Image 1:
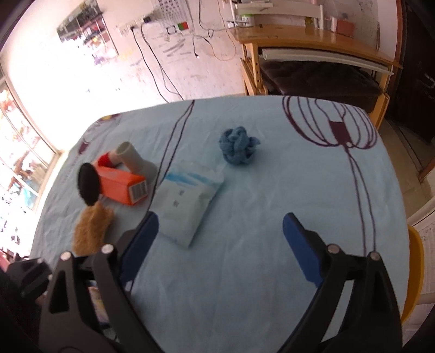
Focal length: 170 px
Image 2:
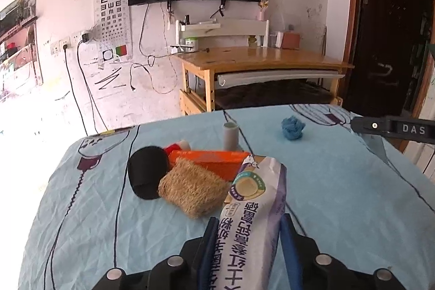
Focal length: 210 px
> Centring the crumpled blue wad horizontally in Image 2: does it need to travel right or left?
left
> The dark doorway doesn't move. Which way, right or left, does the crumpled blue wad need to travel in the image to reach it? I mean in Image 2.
right
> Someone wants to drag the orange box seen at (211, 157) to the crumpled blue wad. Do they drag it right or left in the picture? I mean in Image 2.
right
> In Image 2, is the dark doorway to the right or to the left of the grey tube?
right
